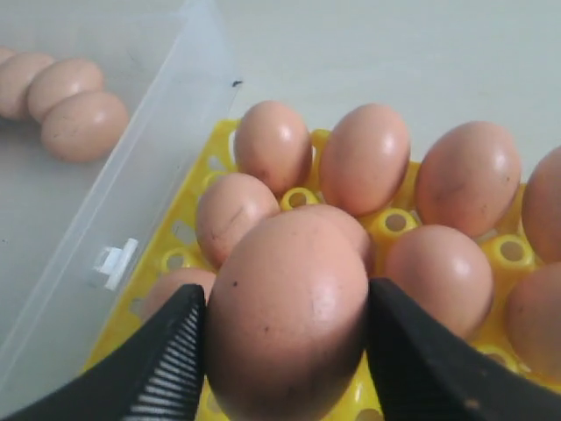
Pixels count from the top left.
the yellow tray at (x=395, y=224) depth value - 0.196 metres
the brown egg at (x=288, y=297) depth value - 0.098 metres
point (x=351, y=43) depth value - 0.325 metres
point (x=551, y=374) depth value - 0.153 metres
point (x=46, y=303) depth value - 0.187 metres
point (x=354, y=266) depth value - 0.108 metres
